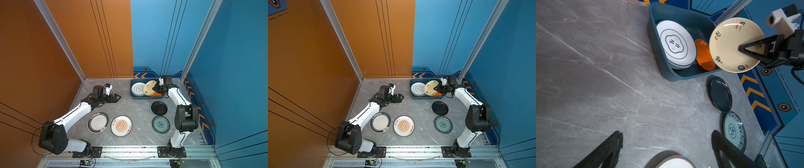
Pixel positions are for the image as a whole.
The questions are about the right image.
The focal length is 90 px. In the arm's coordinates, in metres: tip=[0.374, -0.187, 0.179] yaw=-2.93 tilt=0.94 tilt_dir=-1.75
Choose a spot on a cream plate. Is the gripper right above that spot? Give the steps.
Cream plate: at (728, 43)
Going straight down, the gripper lands at: (633, 128)
Offset right in the picture ≈ 0.231 m
Offset up in the picture ≈ 0.223 m
Picture right, in the arm's axes = (cos(yaw), sin(yaw)) = (cos(-2.93), sin(-2.93)) = (-0.978, -0.210)
Picture up, in the arm's axes = (-sin(yaw), cos(yaw)) = (0.210, -0.978)
Move = offset right · picture right + offset up · picture up = 0.231 · (-0.978, -0.210) + 0.223 · (0.210, -0.978) = (-0.179, -0.267) m
New position = tip + move = (0.374, -0.187) + (-0.179, -0.267) = (0.195, -0.454) m
Length of the move = √((-0.179)² + (-0.267)²) = 0.321 m
Lined up (within 0.02 m)? 0.321 ≥ 0.02, so no
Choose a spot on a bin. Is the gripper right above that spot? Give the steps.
Bin: at (688, 19)
Going straight down, the gripper lands at: (633, 128)
Offset right in the picture ≈ 0.170 m
Offset up in the picture ≈ 0.399 m
Picture right, in the arm's axes = (cos(yaw), sin(yaw)) = (cos(-2.93), sin(-2.93)) = (-0.978, -0.210)
Picture up, in the arm's axes = (-sin(yaw), cos(yaw)) = (0.210, -0.978)
Move = offset right · picture right + offset up · picture up = 0.170 · (-0.978, -0.210) + 0.399 · (0.210, -0.978) = (-0.082, -0.426) m
New position = tip + move = (0.374, -0.187) + (-0.082, -0.426) = (0.292, -0.613) m
Length of the move = √((-0.082)² + (-0.426)²) = 0.434 m
Lined up (within 0.02 m)? 0.434 ≥ 0.02, so no
